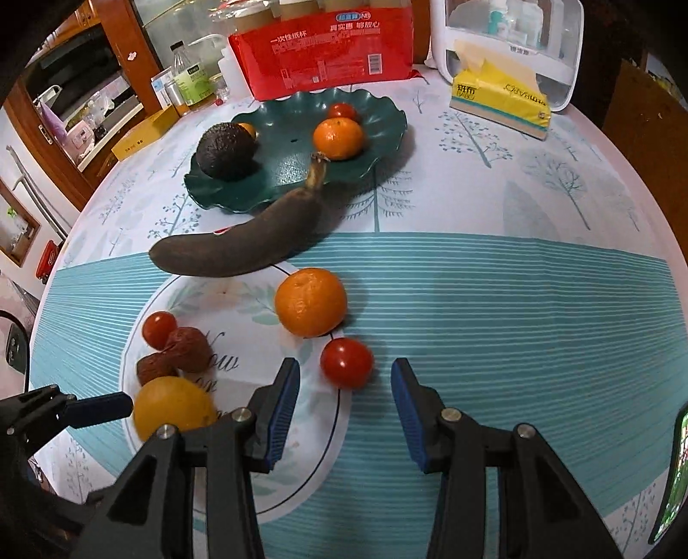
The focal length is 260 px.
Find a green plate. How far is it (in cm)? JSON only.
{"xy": [379, 142], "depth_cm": 21.2}
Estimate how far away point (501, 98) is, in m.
0.210
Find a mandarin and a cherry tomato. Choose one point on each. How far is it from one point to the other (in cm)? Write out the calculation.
Mandarin: pixel (310, 308), depth ~ 13.0 cm
Cherry tomato: pixel (347, 362), depth ~ 12.4 cm
Gap in the image plane ~ 3.2 cm
Depth gap = 13.0 - 12.4 = 0.6 cm
Distance = sqrt(gap in the image plane**2 + depth gap**2) = sqrt(3.2**2 + 0.6**2) = 3.3 cm
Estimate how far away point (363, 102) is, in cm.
25.4
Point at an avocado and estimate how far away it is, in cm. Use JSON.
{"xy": [226, 151], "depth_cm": 19.5}
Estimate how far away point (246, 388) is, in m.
0.147
